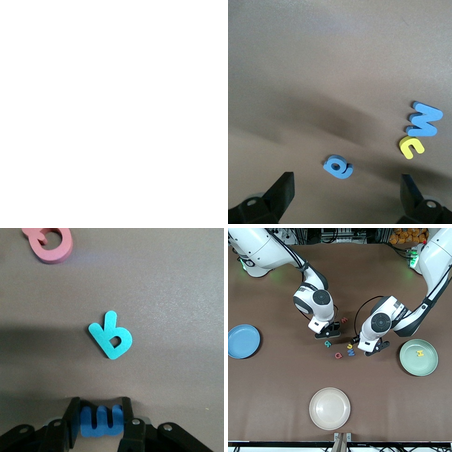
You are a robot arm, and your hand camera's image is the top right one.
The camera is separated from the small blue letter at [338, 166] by 0.22m.
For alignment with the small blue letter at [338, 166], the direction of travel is left.
